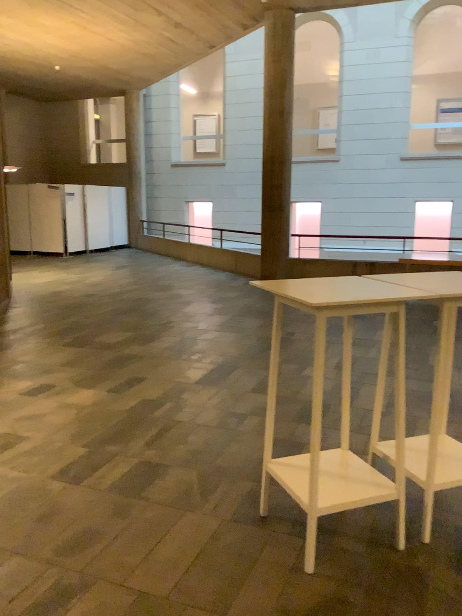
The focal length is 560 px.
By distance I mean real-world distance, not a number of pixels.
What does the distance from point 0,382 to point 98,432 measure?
53.1 inches

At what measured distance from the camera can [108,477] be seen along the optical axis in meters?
3.15

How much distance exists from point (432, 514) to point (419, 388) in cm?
166

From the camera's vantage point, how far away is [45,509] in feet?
9.29

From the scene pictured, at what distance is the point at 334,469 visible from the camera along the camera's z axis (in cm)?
264

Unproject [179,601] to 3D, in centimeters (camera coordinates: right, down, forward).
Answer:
(-20, 115, 220)

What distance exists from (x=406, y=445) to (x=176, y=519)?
1.17 metres

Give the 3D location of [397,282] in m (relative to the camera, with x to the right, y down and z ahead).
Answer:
(0.73, -0.11, 2.44)

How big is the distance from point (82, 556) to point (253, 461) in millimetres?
1224

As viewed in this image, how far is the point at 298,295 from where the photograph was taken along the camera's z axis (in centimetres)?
234

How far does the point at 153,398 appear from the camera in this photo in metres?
4.36

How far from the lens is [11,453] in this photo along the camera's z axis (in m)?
3.44

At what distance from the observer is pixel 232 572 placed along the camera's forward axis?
238cm

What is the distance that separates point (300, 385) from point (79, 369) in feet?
6.41

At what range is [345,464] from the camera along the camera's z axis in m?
2.71

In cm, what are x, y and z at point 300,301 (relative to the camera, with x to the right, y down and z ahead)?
(29, -3, 231)

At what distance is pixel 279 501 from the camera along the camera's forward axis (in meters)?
2.83

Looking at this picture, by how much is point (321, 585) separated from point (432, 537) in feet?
2.14
